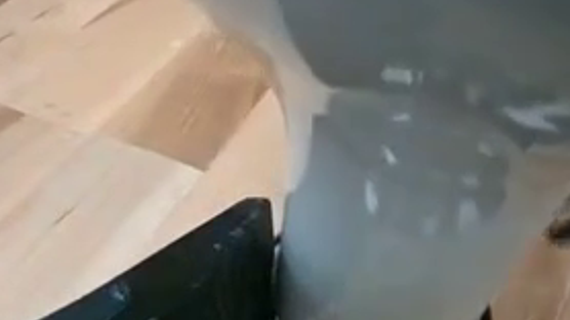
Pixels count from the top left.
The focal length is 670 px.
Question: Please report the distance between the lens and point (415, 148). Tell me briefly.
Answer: About 6.7 cm.

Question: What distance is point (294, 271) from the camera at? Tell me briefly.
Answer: The depth is 9.6 cm.

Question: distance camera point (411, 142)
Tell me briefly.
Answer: It's roughly 6.6 cm from the lens.

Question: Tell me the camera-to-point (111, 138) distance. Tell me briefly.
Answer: It's 23.5 cm away.

